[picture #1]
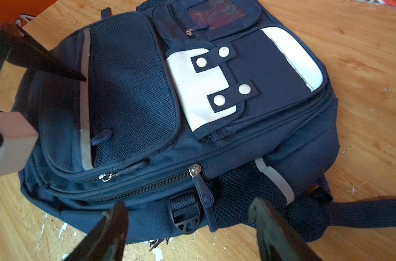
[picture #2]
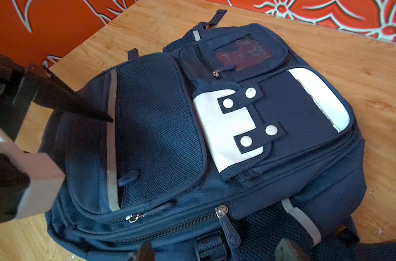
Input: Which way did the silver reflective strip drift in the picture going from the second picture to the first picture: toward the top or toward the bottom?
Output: Toward the top
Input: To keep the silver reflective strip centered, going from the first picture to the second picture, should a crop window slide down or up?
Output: Down
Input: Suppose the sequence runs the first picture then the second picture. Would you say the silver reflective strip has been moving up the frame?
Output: No
